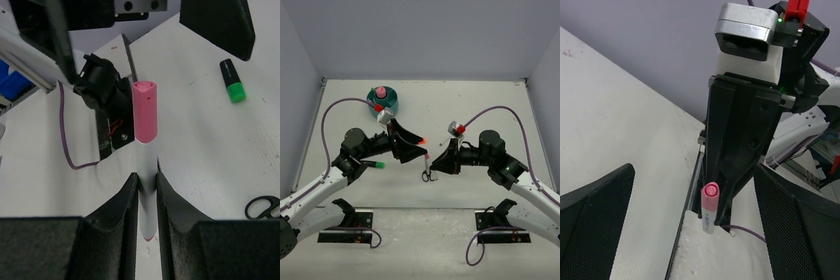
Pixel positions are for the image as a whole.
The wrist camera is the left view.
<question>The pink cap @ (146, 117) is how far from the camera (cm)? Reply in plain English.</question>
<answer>11.5 cm from the camera.</answer>
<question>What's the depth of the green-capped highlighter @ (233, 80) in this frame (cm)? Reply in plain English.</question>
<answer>It's about 41.9 cm away.</answer>
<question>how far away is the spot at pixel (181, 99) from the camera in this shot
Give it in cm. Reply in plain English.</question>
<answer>Roughly 48.4 cm from the viewpoint.</answer>
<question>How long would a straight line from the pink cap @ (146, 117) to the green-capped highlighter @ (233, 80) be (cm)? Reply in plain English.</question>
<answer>Close to 36.2 cm.</answer>
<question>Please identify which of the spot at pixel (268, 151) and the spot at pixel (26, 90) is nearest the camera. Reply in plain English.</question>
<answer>It looks like the spot at pixel (268, 151) is nearer.</answer>
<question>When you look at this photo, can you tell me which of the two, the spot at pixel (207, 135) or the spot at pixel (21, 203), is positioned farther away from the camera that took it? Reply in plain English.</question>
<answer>The more distant is the spot at pixel (21, 203).</answer>
